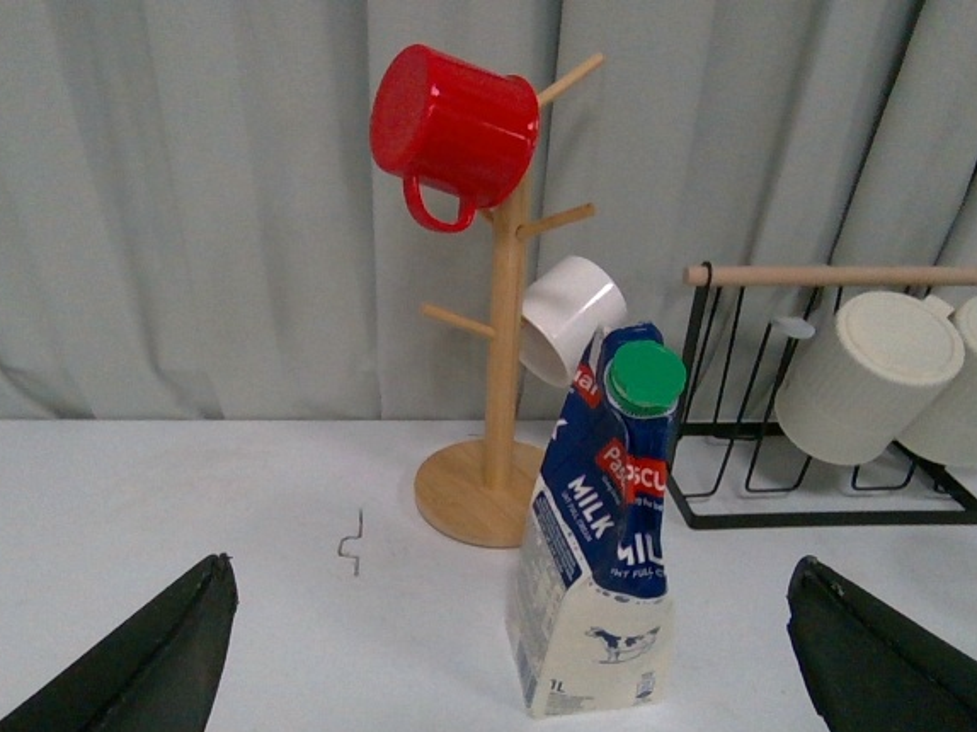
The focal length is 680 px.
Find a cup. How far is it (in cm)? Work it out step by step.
Pixel: (455, 126)
Edges: (421, 224), (474, 66)
Size in pixels = sqrt((474 - 421)^2 + (224 - 66)^2) = 167 px
Real size ≈ 8.4 cm
Distance from the camera = focal length * real size / size in pixels = 680 * 8.4 / 167 = 34.2 cm
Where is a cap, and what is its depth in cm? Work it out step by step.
Pixel: (647, 373)
Edges: (612, 363), (677, 395)
Size in pixels = sqrt((677 - 612)^2 + (395 - 363)^2) = 72 px
Real size ≈ 3.0 cm
Distance from the camera = focal length * real size / size in pixels = 680 * 3.0 / 72 = 28.3 cm
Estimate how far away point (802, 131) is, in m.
0.468
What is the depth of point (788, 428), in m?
0.477
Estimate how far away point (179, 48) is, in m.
0.427
